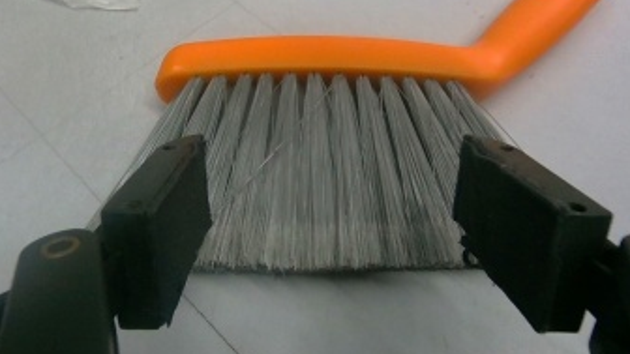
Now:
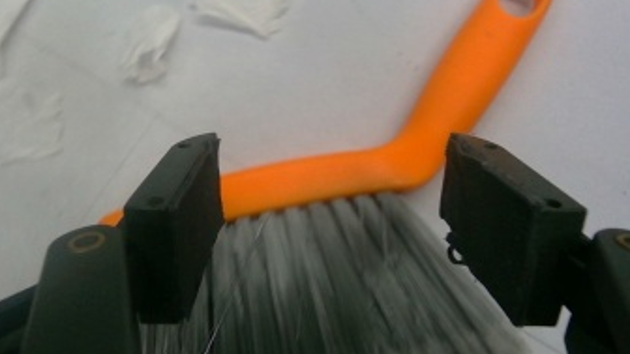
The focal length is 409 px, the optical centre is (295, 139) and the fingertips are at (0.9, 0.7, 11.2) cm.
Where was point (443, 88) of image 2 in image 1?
[515, 19]
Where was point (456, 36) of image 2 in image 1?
out of view
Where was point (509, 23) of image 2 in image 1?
out of view
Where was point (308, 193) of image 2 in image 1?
[378, 66]
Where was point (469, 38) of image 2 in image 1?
out of view
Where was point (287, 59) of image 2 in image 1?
out of view
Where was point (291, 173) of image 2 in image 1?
[366, 45]
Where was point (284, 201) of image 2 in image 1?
[354, 67]
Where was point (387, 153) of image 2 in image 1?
[463, 55]
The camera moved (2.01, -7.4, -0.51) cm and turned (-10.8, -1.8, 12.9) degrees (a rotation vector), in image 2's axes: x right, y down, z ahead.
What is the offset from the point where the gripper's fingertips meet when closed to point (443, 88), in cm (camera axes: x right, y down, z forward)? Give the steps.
Same point in image 1: (515, 19)
Lens distortion: small
Without the rotation = (515, 19) rotated by (10.8, 1.8, -12.9) degrees = (508, -128)
Shift in y = -128 − 88 = -216 px
Pixels from centre = -128 − 139 = -267 px
Depth = (focal length × move down − pixels from centre × move ahead) / shift = (409 × (-7.4) − (-267) × (-0.51)) / (-216) = (-3026.6 − 136.17) / (-216) = -3162.77 / (-216) = 14.6 cm
Right of the camera = (x − centre x) × depth / focal length = (443 − 295) × 14.6 / 409 = 5.3 cm
Down from the camera = (y − centre y) × depth / focal length = (88 − 139) × 14.6 / 409 = -1.8 cm
From the fingertips = (right, down, depth) − fingertips = (5.3, -1.8, 14.6) − (0.9, 0.7, 11.2) = (4.4, -2.5, 3.4) cm
Is that point where the fingertips would close? no
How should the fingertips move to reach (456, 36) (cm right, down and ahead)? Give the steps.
Same point in image 1: out of view, so can't triangulate
Depth ≈ 15.7 cm
Right of the camera = (x − centre x) × depth / focal length = (456 − 295) × 15.7 / 409 = 6.2 cm
Down from the camera = (y − centre y) × depth / focal length = (36 − 139) × 15.7 / 409 = -4.0 cm
From the fingertips = (right, down, depth) − fingertips = (6.2, -4.0, 15.7) − (0.9, 0.7, 11.2) = (5.3, -4.7, 4.5) cm
Is that point where the fingertips would close? no
